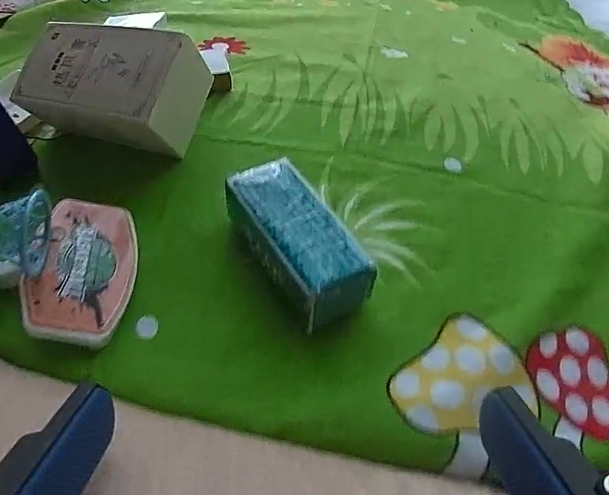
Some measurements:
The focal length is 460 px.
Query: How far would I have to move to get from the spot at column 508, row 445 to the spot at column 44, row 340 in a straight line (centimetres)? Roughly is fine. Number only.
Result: 18
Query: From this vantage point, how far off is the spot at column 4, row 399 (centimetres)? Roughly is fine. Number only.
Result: 13
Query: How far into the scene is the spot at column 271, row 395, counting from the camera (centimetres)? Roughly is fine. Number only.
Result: 16
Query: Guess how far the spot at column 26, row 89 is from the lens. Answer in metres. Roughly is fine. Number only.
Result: 0.20
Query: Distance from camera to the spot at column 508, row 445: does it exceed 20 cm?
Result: no
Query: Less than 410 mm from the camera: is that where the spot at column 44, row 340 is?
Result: yes
